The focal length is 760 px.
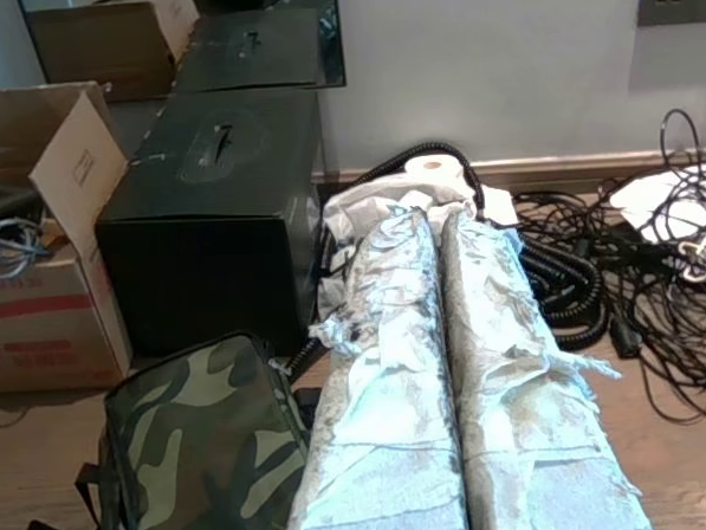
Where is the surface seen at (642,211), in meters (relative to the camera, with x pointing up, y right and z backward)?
(0.084, 0.454, -1.184)

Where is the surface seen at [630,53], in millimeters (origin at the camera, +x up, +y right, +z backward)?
(338, 445, -1215)

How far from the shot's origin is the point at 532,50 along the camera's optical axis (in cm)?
121.4

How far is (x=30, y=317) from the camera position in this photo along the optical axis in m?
0.977

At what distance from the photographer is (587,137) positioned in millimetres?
1309

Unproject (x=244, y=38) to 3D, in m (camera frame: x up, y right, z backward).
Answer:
(0.404, -0.194, -1.377)

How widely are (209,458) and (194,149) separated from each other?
491 mm

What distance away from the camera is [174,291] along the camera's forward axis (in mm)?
1017

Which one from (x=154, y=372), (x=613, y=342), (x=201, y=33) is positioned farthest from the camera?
(x=201, y=33)

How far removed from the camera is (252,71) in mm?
1275

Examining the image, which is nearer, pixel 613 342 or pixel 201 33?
pixel 613 342

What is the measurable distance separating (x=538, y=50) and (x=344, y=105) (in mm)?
324

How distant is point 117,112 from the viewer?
1.310m

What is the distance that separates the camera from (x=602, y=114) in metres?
1.284

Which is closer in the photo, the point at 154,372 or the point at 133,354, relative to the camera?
the point at 154,372

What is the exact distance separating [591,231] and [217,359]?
0.671m

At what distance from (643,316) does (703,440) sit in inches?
8.72

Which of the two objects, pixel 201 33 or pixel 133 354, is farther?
pixel 201 33

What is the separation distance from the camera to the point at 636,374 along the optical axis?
1.002 metres

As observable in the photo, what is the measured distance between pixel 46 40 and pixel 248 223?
54.9 cm

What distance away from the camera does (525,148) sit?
1.323 meters

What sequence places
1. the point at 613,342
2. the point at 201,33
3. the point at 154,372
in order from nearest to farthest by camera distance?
the point at 154,372 < the point at 613,342 < the point at 201,33

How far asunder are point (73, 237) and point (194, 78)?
0.439 metres
